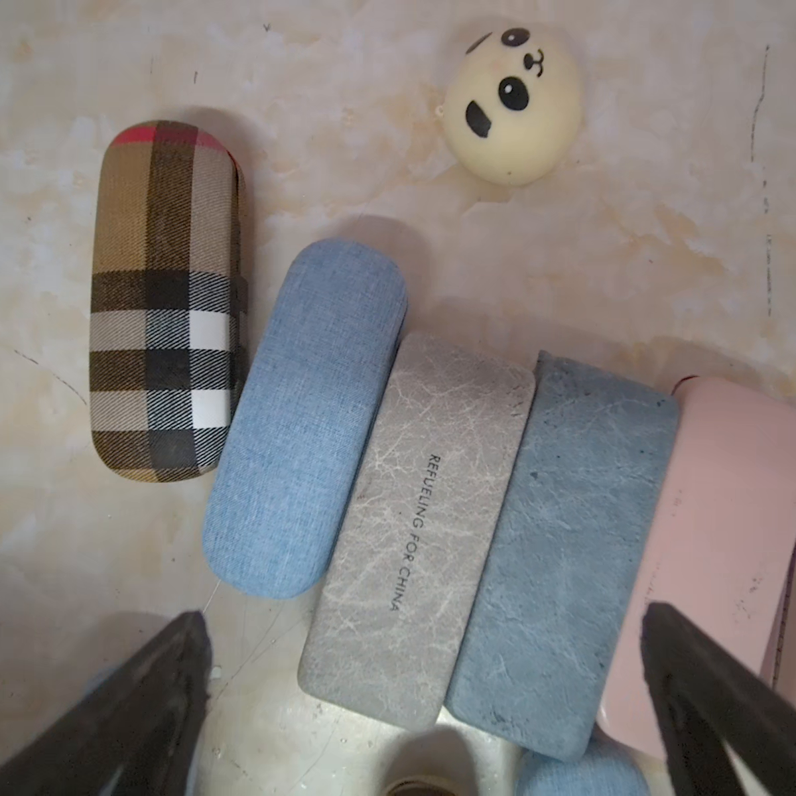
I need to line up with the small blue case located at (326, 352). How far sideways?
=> Just about 4.4 cm left.
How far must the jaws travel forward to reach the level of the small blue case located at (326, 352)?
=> Around 12.9 cm forward.
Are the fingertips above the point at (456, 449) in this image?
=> No.
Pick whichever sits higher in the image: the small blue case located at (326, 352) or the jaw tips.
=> The small blue case located at (326, 352) is higher in the image.
